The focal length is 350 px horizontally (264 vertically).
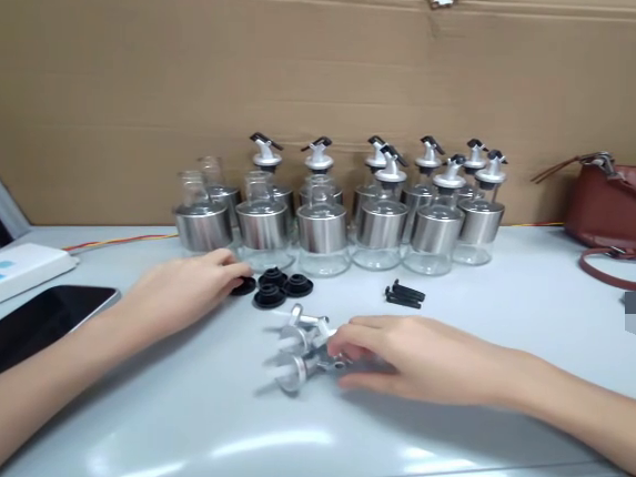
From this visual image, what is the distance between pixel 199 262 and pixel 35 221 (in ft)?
1.206

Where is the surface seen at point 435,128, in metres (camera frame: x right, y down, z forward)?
(0.155, -0.191, 0.431)

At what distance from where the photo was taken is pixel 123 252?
1.578 feet

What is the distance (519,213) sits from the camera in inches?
20.39

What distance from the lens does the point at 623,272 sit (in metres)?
0.406

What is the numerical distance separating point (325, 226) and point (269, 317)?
0.133 m

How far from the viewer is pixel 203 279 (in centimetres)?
31.1

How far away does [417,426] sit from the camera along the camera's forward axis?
9.64 inches

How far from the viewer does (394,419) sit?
0.253 meters

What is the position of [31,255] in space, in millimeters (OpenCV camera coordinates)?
(-311, 24, 438)

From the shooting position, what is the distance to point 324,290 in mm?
392

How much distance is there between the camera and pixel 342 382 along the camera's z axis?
0.865 ft

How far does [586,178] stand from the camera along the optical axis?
41.0 centimetres

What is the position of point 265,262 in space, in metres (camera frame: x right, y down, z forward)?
(-0.062, 0.040, 0.453)
